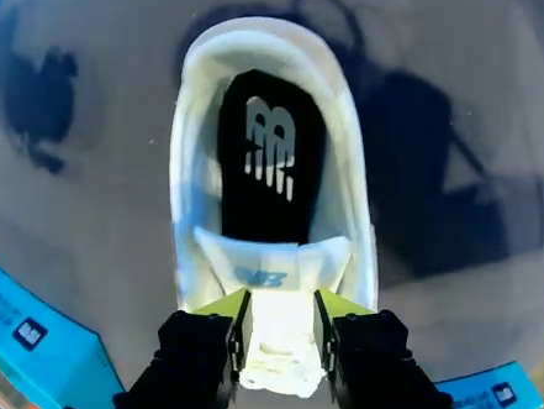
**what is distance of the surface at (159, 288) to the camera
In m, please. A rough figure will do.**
0.24 metres

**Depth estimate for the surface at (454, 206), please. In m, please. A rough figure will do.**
0.19 metres

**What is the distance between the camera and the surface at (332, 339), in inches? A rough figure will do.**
3 inches

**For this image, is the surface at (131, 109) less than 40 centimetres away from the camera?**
yes

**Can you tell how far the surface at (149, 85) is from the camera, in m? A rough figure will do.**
0.18 metres

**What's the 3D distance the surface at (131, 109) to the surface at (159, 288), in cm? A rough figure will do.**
17 centimetres

